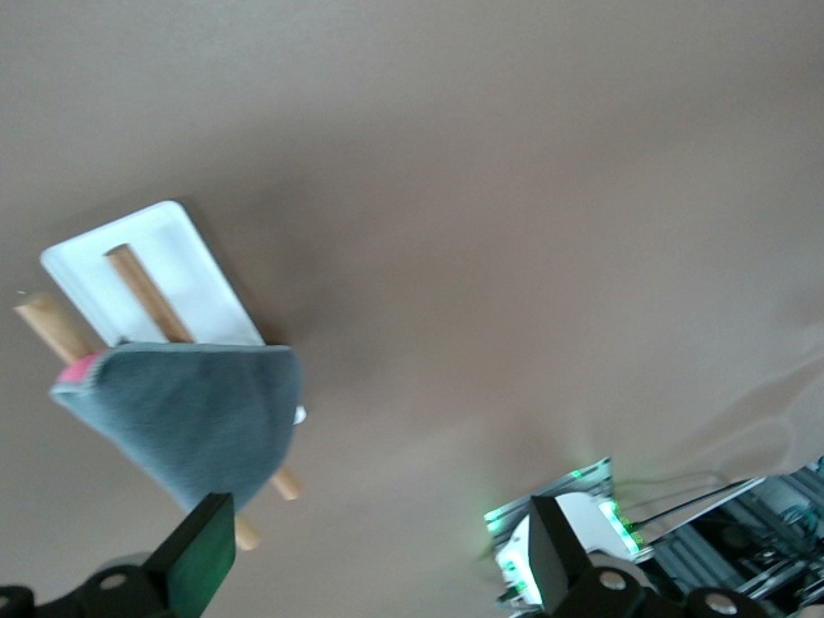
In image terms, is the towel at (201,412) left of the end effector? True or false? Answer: True
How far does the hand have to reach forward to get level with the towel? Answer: The approach depth from the fingertips to the towel is about 164 millimetres.
